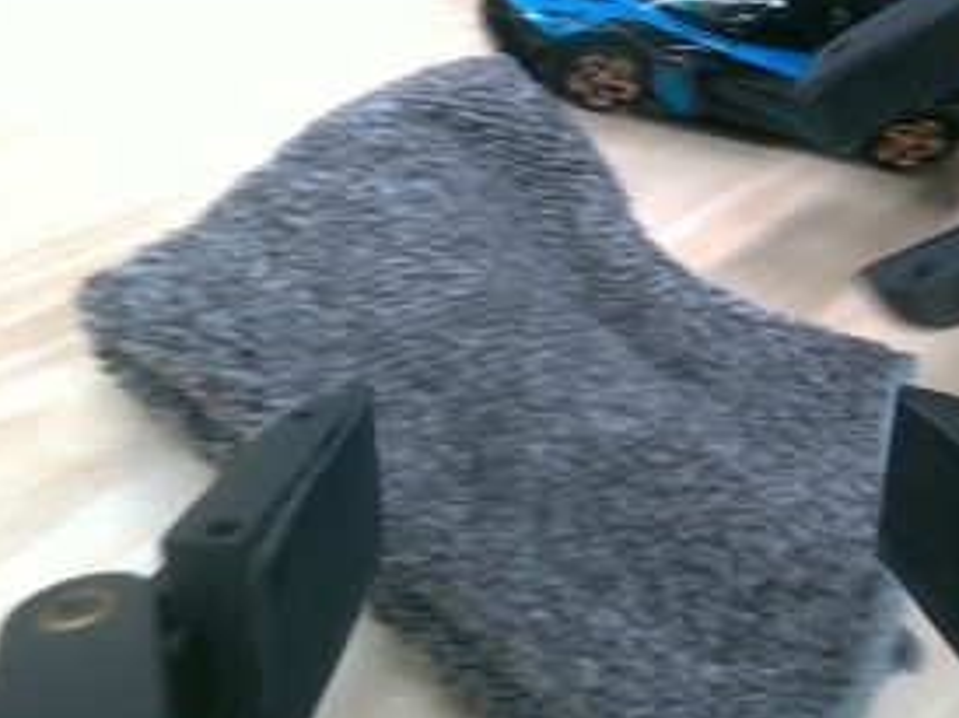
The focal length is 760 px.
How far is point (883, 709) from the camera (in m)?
0.152
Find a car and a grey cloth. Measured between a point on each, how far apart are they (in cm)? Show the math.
Car: pixel (673, 43), depth ≈ 19.0 cm
Grey cloth: pixel (635, 583), depth ≈ 13.3 cm
Difference in the image plane ≈ 12.1 cm
Depth difference = 19.0 - 13.3 = 5.7 cm
Distance = √(difference in the image plane² + depth difference²) = √(12.1² + 5.7²) = 13.4 cm
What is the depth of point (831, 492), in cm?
13.7
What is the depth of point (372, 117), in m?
0.148
